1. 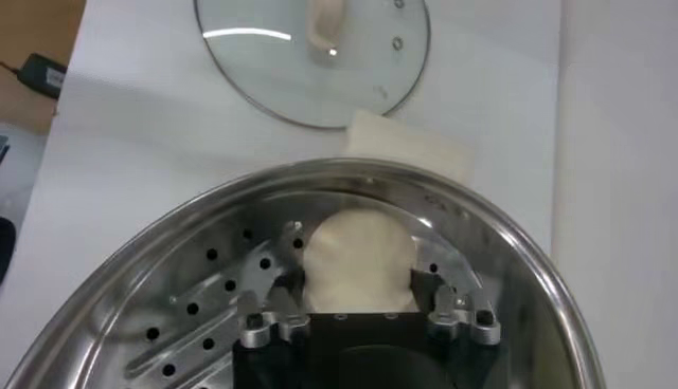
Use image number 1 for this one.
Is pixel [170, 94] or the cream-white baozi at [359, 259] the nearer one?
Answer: I'd say the cream-white baozi at [359, 259].
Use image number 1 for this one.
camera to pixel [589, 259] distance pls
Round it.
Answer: Around 45 centimeters.
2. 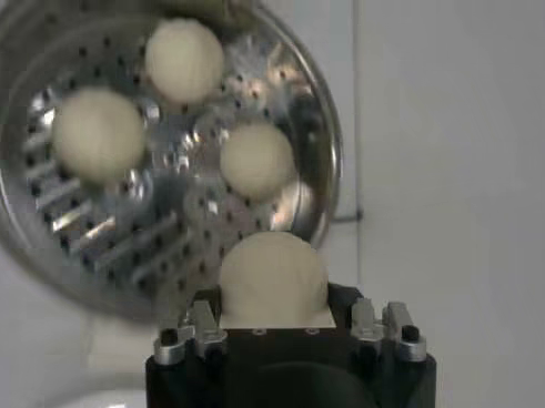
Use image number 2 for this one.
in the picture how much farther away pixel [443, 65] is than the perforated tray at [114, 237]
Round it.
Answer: About 37 centimeters.
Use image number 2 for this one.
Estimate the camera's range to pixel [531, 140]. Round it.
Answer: Depth: 75 centimeters.
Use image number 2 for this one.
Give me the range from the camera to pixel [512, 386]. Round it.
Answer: It's 63 centimeters away.
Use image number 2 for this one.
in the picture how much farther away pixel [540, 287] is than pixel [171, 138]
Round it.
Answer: By about 33 centimeters.
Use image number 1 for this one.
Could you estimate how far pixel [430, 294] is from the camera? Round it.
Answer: It's roughly 20 centimeters from the lens.
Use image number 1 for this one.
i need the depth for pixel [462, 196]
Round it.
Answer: It's roughly 23 centimeters from the lens.
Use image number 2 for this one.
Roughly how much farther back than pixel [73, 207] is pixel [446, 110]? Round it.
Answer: Close to 37 centimeters.
